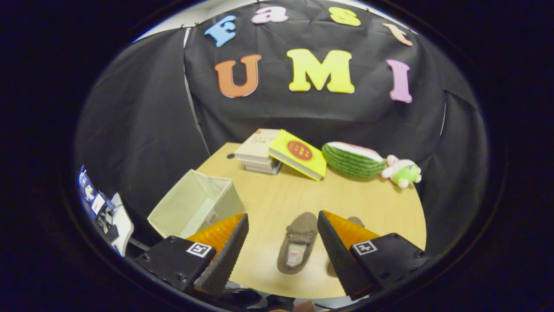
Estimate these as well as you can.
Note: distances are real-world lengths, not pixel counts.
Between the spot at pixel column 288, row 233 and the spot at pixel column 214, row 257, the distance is 0.25 m.
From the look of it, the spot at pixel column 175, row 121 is 0.79 m from the camera.
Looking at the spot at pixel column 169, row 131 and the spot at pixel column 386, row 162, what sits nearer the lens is the spot at pixel column 386, row 162.
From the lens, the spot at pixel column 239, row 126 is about 0.92 m away.
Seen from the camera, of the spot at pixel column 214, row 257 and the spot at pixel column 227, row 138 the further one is the spot at pixel column 227, row 138.
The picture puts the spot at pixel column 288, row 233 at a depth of 0.28 m.
